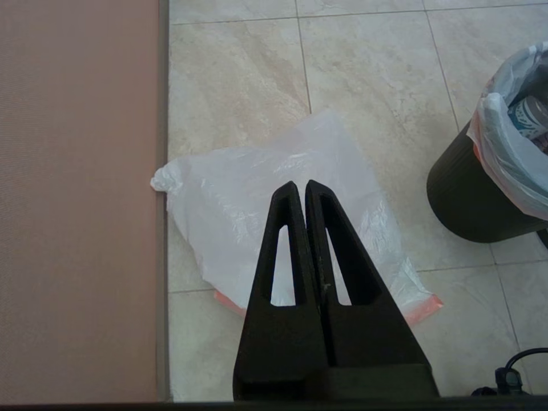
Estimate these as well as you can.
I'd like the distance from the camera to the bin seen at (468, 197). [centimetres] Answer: Around 59.3 centimeters.
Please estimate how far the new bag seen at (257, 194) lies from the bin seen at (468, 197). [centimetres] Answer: 33.2 centimeters or so.
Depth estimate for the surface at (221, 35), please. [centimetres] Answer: 86.6 centimeters.
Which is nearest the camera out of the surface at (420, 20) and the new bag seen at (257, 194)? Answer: The new bag seen at (257, 194), by the look of it.
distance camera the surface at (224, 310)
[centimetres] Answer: The camera is 67.2 centimeters from the surface at (224, 310).
